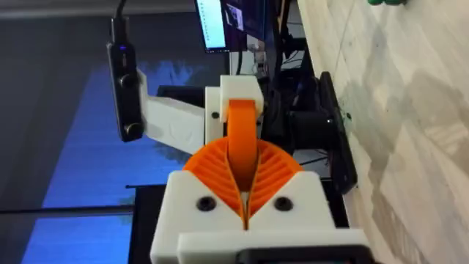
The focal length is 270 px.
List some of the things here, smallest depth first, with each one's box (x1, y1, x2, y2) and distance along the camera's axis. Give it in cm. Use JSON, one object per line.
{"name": "computer monitor", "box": [224, 0, 270, 40], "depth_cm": 107.3}
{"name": "computer monitor", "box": [195, 0, 247, 54], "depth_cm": 209.0}

